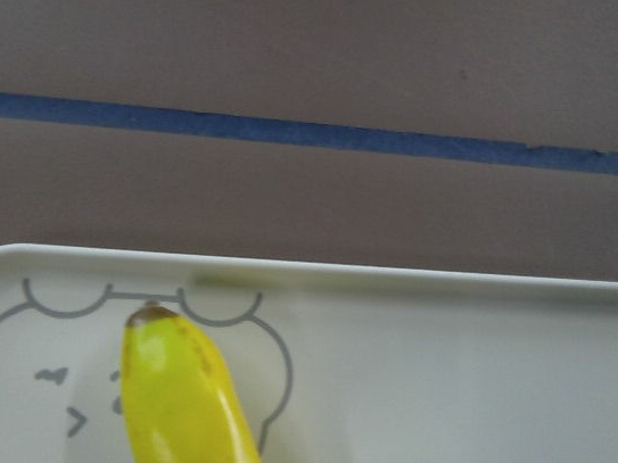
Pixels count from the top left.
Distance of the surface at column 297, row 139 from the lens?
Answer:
Looks like 210 mm.
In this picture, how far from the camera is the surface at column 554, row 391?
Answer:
The camera is 202 mm from the surface at column 554, row 391.
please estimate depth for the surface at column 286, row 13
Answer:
Estimated at 218 mm.
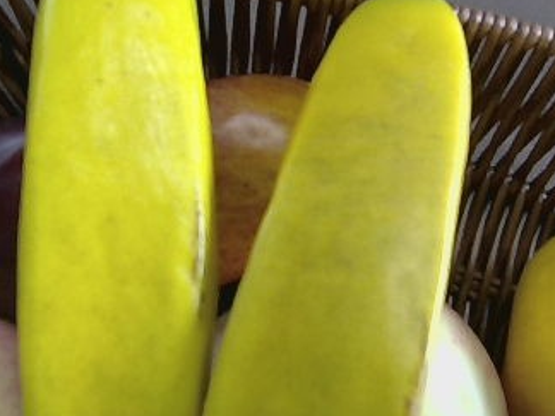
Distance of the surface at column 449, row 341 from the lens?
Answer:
Looks like 177 mm.
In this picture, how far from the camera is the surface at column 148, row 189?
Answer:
The camera is 148 mm from the surface at column 148, row 189.
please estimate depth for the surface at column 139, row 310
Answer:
Estimated at 145 mm.
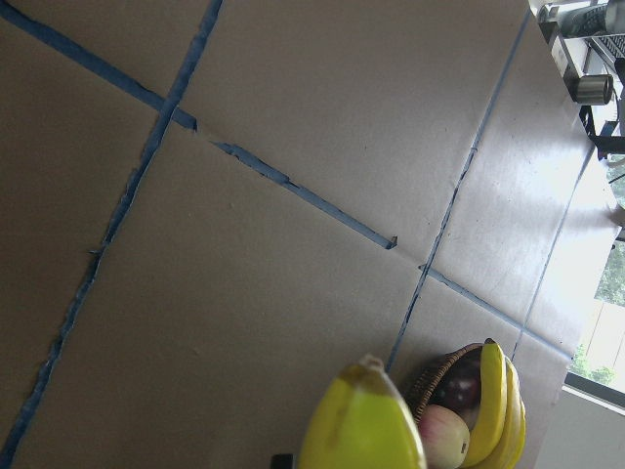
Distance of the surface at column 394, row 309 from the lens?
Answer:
Looks like 563 mm.
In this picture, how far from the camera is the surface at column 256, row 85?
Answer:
The camera is 366 mm from the surface at column 256, row 85.
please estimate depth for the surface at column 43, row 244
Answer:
Estimated at 285 mm.
